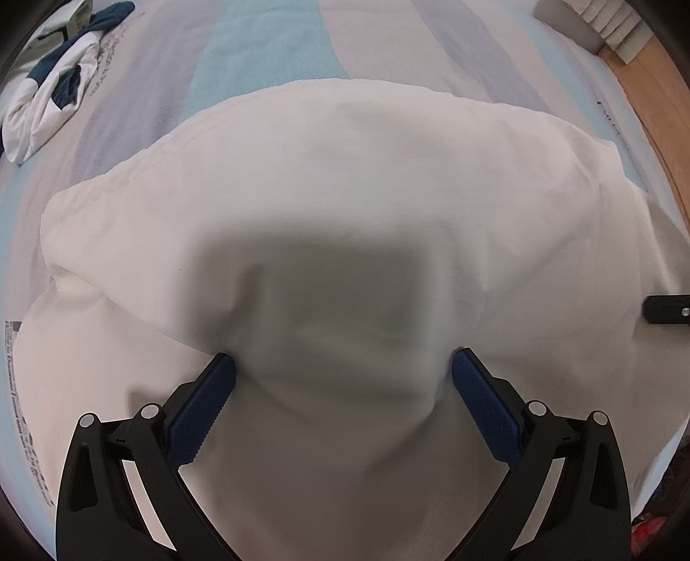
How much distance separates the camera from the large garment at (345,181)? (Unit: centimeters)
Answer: Looks like 11.4 centimeters.
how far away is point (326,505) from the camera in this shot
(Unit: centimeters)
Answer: Roughly 9.2 centimeters from the viewpoint.
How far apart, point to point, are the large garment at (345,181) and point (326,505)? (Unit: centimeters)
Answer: I get 15.2 centimeters.
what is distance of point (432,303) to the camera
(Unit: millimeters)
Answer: About 109 millimeters from the camera.
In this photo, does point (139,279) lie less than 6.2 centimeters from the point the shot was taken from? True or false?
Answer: false
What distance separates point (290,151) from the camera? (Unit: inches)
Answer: It's 4.5 inches away.
